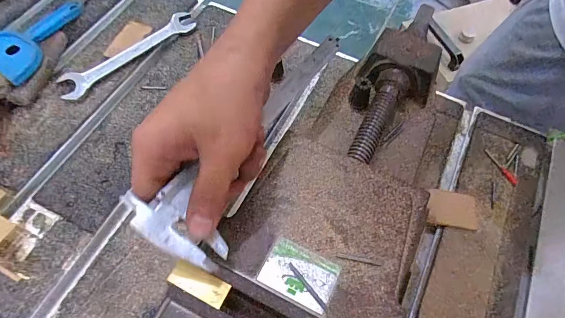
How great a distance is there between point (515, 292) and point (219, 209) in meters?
0.308

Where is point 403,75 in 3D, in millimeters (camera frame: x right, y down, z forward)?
(118, -82, 356)

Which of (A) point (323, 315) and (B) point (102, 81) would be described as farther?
(B) point (102, 81)

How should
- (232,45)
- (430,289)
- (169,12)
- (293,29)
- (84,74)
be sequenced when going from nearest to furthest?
(232,45), (293,29), (430,289), (84,74), (169,12)

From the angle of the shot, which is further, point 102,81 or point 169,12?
point 169,12

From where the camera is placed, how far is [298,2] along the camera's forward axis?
27.6 cm

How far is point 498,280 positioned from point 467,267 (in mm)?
30

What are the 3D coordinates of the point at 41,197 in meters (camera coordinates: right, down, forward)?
(-0.253, 0.040, 0.383)

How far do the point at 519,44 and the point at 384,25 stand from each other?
48.22 inches

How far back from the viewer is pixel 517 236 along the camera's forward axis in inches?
14.87

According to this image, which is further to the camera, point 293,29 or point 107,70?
point 107,70

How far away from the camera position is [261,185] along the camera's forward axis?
0.283 m

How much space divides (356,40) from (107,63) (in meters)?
1.308

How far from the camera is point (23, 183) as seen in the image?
393 millimetres

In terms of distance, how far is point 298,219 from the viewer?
0.888ft

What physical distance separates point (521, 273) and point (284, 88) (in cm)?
29.7

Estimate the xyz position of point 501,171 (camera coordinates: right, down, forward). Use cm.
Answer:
(25.1, 1.5, 41.5)

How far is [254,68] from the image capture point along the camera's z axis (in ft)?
0.745

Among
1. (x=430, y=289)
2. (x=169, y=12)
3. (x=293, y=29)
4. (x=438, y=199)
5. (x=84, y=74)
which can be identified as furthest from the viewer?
(x=169, y=12)

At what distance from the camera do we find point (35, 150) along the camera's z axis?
410 millimetres

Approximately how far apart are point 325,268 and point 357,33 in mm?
1526

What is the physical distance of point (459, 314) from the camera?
341mm

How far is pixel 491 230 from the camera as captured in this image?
379 millimetres
